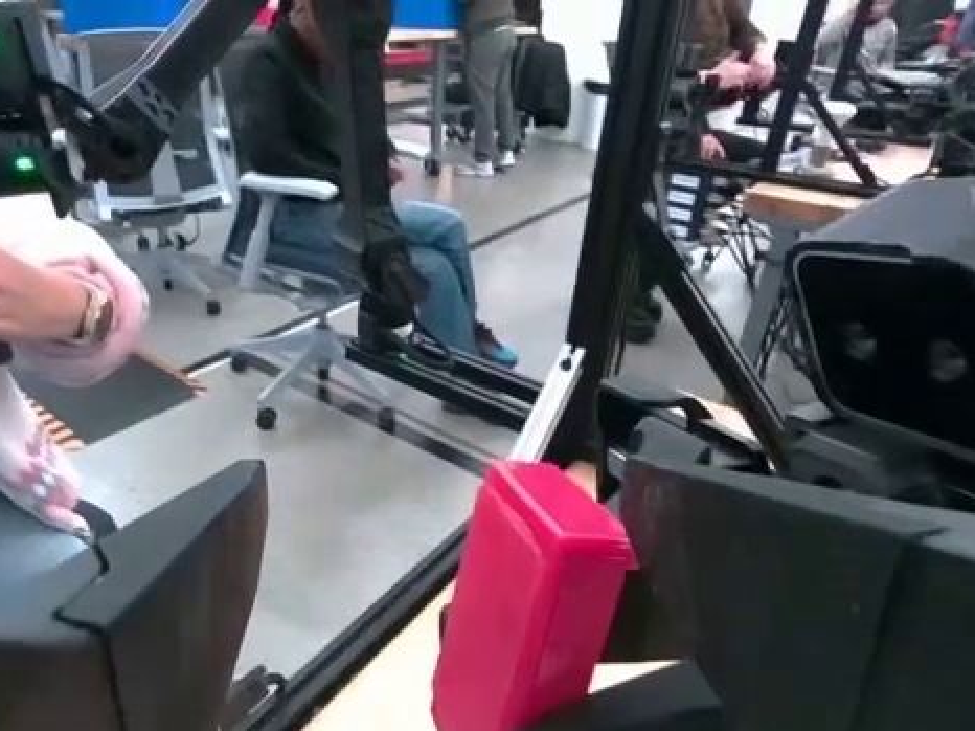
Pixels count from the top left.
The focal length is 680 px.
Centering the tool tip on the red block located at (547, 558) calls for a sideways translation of 0.6 inches to the right.
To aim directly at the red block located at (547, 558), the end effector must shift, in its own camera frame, down.
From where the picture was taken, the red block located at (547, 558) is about 4.3 inches away.
